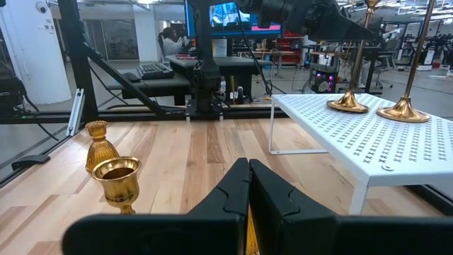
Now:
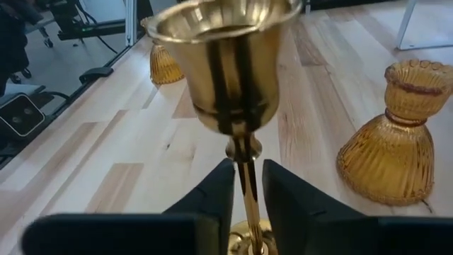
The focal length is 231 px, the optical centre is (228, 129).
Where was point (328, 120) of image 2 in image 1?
hidden
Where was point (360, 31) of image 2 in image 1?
[252, 138]
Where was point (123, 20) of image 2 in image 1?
[68, 113]
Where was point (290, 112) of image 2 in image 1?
[190, 198]
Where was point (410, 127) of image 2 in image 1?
hidden
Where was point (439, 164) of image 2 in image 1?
hidden
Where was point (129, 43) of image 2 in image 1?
[70, 133]
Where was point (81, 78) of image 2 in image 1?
[13, 164]
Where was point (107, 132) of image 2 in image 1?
[36, 214]
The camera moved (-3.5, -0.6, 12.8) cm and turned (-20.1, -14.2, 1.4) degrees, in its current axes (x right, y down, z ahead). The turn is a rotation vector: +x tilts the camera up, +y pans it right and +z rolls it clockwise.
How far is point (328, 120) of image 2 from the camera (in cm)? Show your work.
Same point in image 1: hidden, so can't triangulate
Estimated depth ≈ 24.6 cm
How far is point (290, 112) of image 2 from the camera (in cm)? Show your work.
Same point in image 1: (190, 198)
Lens distortion: small
Corrected for the turn = (190, 198) rotated by (20.1, 14.2, -1.4) degrees = (249, 115)
Parallax in x = 249 - 290 = -41 px
Pixels from centre = 249 - 228 = 21 px
Depth = (focal length * move right - pixels from centre * move ahead) / parallax = (231 * (-3.5) - 21 * 12.8) / (-41) = (-808.5 - 268.8) / (-41) = -1077.3 / (-41) = 26.3 cm
